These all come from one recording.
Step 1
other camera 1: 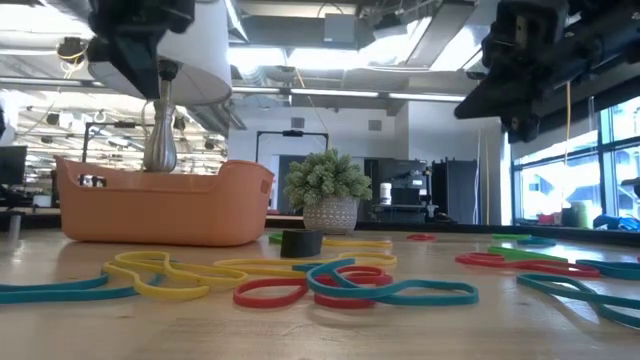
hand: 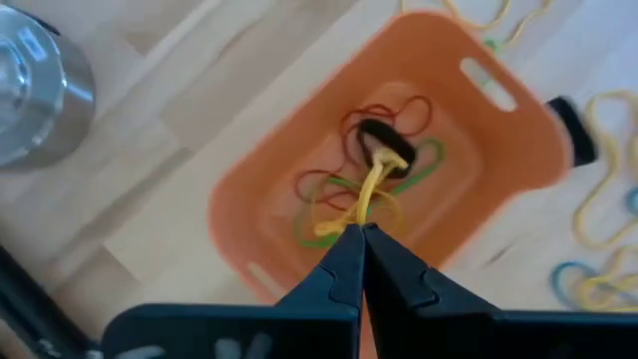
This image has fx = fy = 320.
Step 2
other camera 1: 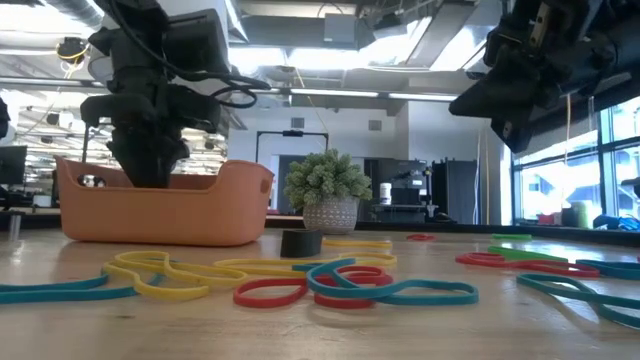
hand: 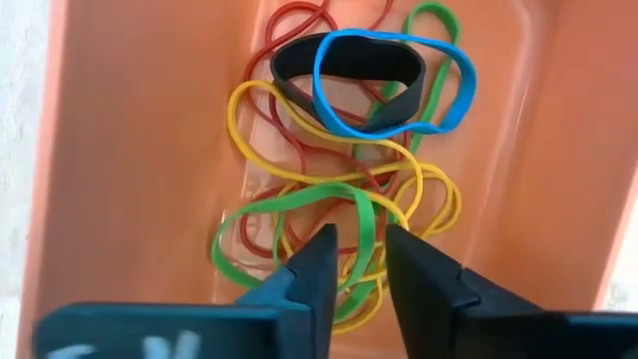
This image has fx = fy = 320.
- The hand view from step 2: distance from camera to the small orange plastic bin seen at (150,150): 8 centimetres
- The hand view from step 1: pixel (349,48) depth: 28 centimetres
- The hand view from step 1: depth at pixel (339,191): 27 centimetres
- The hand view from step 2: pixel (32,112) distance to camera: 13 centimetres
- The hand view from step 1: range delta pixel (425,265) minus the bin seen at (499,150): -17 centimetres
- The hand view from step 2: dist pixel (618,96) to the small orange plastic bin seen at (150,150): 14 centimetres
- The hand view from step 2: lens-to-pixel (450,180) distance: 13 centimetres
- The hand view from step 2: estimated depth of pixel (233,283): 14 centimetres
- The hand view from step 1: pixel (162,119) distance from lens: 27 centimetres
